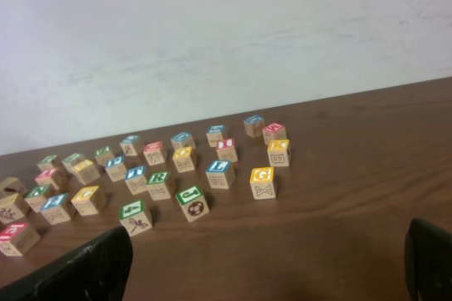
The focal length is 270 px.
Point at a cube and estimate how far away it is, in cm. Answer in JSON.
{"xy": [192, 200], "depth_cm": 34.1}
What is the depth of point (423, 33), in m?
0.54
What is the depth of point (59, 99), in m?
0.61
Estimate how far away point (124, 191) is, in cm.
43.6
